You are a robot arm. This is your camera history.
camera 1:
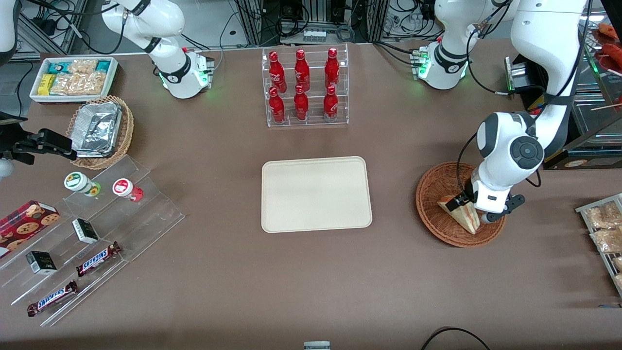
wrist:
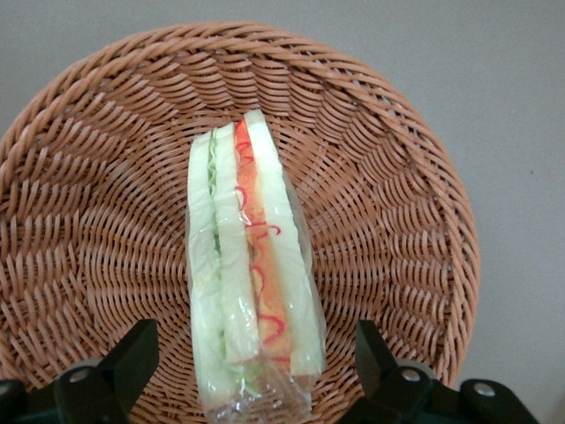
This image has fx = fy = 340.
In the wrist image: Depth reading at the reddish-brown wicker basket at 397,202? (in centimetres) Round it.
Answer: 22
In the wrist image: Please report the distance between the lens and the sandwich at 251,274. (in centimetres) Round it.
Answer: 14
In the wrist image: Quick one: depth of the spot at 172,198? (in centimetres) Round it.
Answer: 23
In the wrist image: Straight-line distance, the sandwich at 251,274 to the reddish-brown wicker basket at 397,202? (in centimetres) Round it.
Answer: 12
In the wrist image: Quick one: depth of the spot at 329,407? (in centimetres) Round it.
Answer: 24
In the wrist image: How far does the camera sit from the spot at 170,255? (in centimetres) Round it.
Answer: 24
